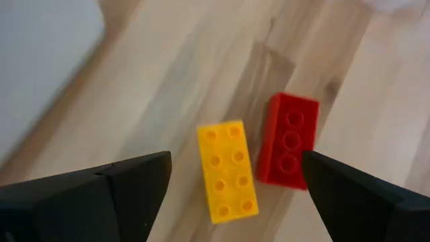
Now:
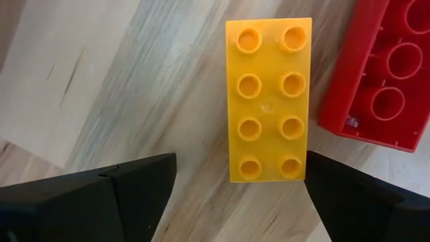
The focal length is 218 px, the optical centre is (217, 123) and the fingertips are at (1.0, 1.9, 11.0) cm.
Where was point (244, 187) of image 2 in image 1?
[211, 230]
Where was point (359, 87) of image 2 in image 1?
[271, 153]
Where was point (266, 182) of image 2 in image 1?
[233, 220]
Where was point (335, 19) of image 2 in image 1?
[258, 114]
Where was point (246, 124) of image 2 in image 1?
[217, 183]
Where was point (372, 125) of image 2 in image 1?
[282, 176]
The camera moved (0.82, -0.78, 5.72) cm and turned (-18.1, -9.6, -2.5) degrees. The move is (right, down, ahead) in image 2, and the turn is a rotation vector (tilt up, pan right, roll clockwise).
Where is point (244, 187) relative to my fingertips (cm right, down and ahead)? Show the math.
In image 1: (211, 230)
Lens distortion: small
With the camera's turn undone = (211, 230) rotated by (18.1, 9.6, 2.5) degrees = (244, 155)
Parallax in y = 155 - 187 = -32 px
Pixels from centre = 155 - 123 = 32 px
Depth = (focal length × move down - pixels from centre × move ahead) / parallax = (218 × (-0.78) - 32 × 5.72) / (-32) = (-170.04 - 183.04) / (-32) = -353.08 / (-32) = 11.0 cm
Right of the camera = (x - centre x) × depth / focal length = (244 - 217) × 11.0 / 218 = 1.4 cm
Down from the camera = (y - centre y) × depth / focal length = (187 - 123) × 11.0 / 218 = 3.2 cm
Offset = (right, down, depth) - fingertips = (1.4, 3.2, 11.0) - (1.0, 1.9, 11.0) = (0.4, 1.3, 0.0) cm
Would the fingertips close on that exact spot? maybe
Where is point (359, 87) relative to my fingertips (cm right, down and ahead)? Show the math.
In image 1: (271, 153)
Lens distortion: small
With the camera's turn undone = (271, 153) rotated by (18.1, 9.6, 2.5) degrees = (313, 86)
Parallax in x = 313 - 359 = -46 px
Pixels from centre = 313 - 217 = 96 px
Depth = (focal length × move right - pixels from centre × move ahead) / parallax = (218 × 0.82 - 96 × 5.72) / (-46) = (178.76 - 549.12) / (-46) = -370.36 / (-46) = 8.1 cm
Right of the camera = (x - centre x) × depth / focal length = (359 - 217) × 8.1 / 218 = 5.3 cm
Down from the camera = (y - centre y) × depth / focal length = (87 - 123) × 8.1 / 218 = -1.3 cm
Offset = (right, down, depth) - fingertips = (5.3, -1.3, 8.1) - (1.0, 1.9, 11.0) = (4.3, -3.2, -2.9) cm
Would the fingertips close on that exact spot? no
